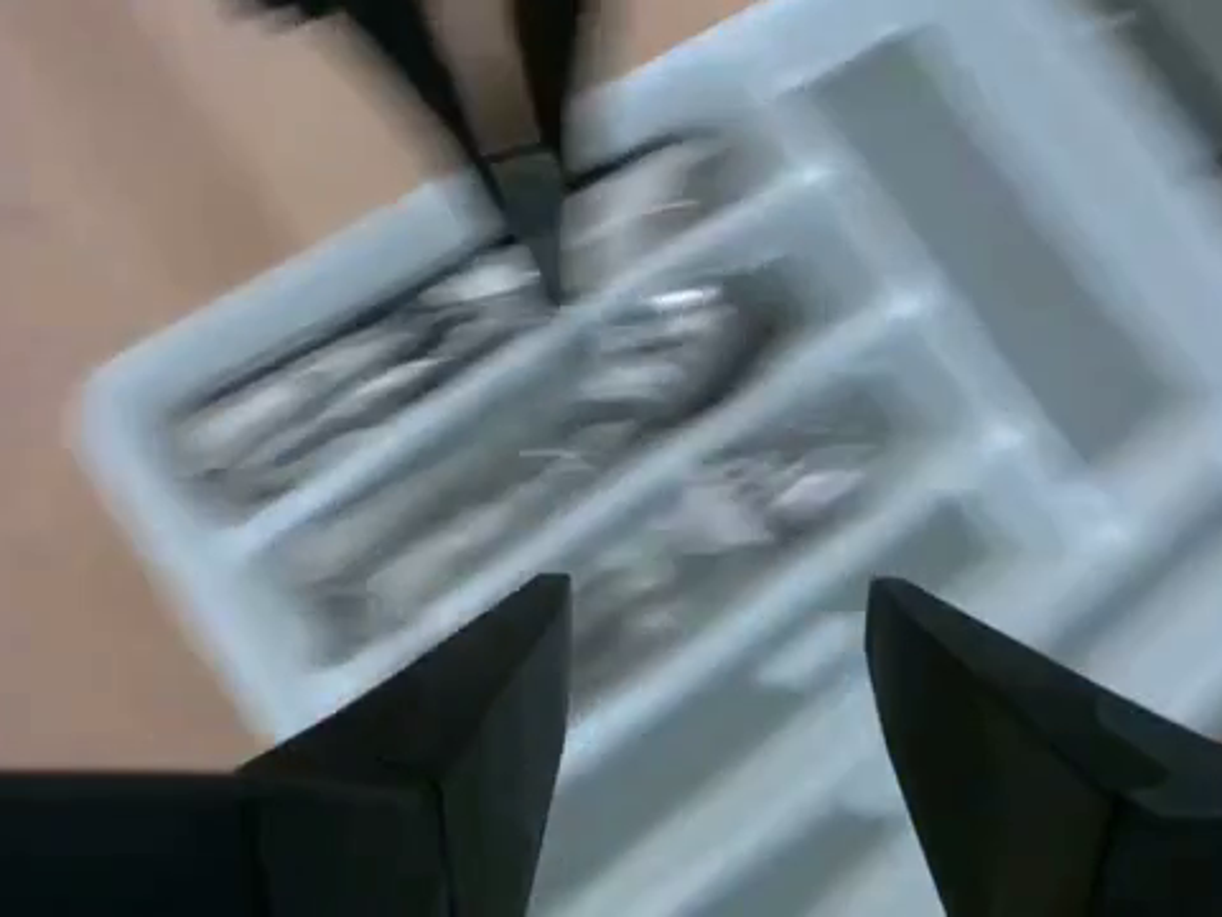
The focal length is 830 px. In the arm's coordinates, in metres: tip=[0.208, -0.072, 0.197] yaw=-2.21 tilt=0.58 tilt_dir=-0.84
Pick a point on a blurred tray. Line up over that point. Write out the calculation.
Blurred tray: at (589, 383)
Going straight down, the gripper lands at: (607, 622)
Error right in the image ≈ -0.008 m
Error up in the image ≈ 0.083 m
Image right, in the arm's axes = (cos(yaw), sin(yaw)) = (cos(-2.21), sin(-2.21)) = (-0.597, -0.803)
Image up, in the arm's axes = (-sin(yaw), cos(yaw)) = (0.803, -0.597)
Move = error right × image right + error up × image up = -0.008 × (-0.597, -0.803) + 0.083 × (0.803, -0.597) = (0.071, -0.043) m
Target = tip + move = (0.208, -0.072) + (0.071, -0.043) = (0.279, -0.115) m
Length of the move = √(0.071² + (-0.043)²) = 0.083 m
Lined up before moving (within 0.02 m)? 0.083 ≥ 0.02, so no
